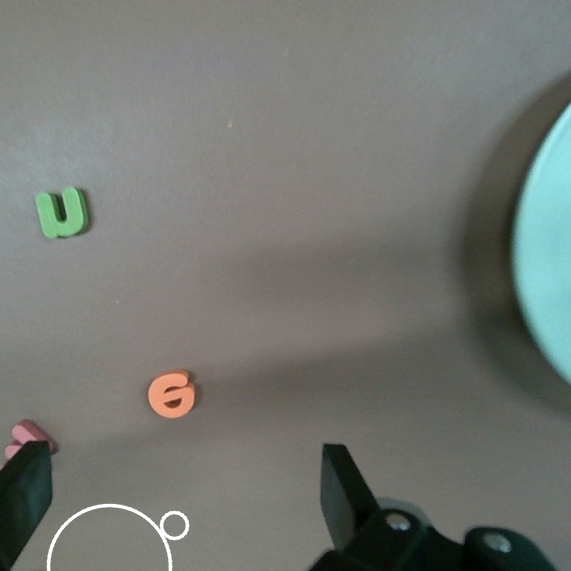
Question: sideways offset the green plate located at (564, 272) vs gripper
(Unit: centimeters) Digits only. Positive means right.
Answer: 18.6

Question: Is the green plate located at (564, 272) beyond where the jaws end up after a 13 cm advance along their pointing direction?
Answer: no

